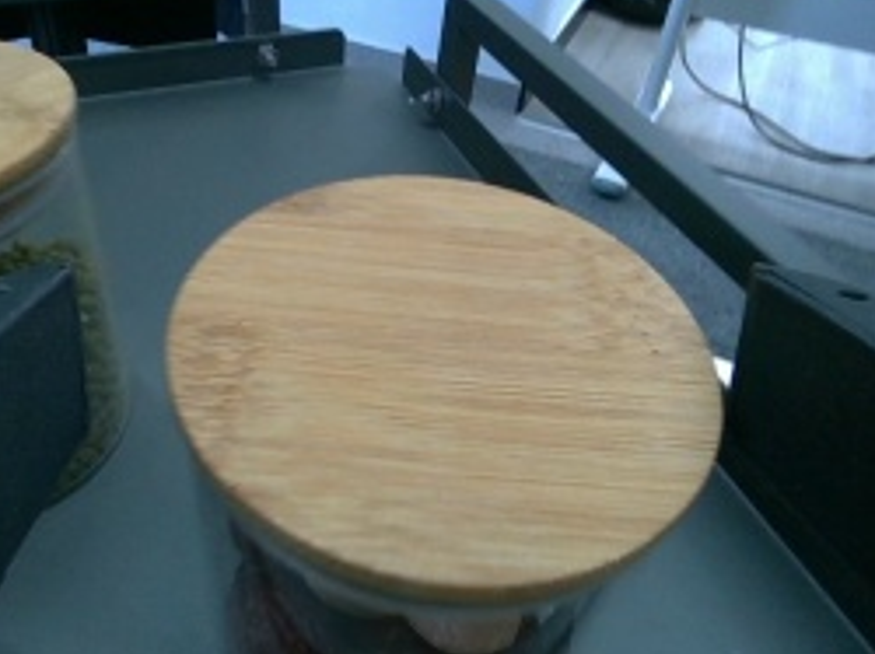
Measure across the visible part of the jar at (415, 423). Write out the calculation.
Real size ≈ 5.7 cm
Edge pixels: (183, 423), (719, 423)
Size in the image = 719 - 183 = 536 px
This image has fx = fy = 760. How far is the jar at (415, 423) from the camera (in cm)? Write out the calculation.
Distance from the camera = focal length * real size / size in the image = 760 * 5.7 / 536 = 8.1 cm
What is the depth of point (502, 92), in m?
1.737
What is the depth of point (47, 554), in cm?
16.5
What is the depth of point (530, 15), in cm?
163.4
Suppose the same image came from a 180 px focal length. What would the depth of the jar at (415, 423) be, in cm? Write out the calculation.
Distance from the camera = focal length * real size / size in the image = 180 * 5.7 / 536 = 1.9 cm
